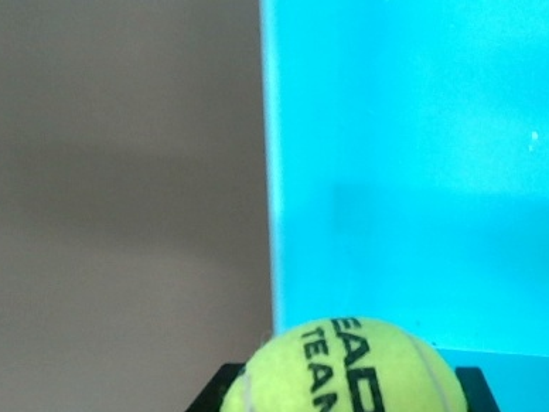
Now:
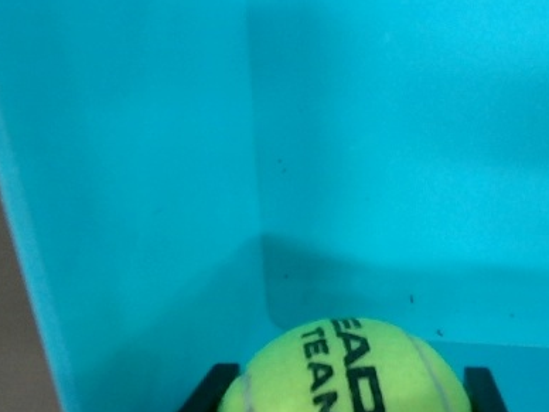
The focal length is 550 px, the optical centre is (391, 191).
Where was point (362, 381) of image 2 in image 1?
moved
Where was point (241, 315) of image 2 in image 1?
hidden
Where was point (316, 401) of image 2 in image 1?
moved
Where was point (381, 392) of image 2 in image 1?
moved
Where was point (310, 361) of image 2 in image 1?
moved
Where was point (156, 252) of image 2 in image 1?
hidden
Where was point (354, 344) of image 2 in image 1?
on the gripper
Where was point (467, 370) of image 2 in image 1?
on the gripper
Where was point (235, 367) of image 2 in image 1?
on the gripper
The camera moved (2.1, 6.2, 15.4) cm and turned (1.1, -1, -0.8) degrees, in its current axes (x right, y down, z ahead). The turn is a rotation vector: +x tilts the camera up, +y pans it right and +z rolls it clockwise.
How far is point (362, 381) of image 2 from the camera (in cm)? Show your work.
In image 1: it moved, so can't triangulate
Estimated depth ≈ 11.8 cm
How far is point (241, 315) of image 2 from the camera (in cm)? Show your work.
In image 1: hidden, so can't triangulate
Estimated depth ≈ 20.2 cm
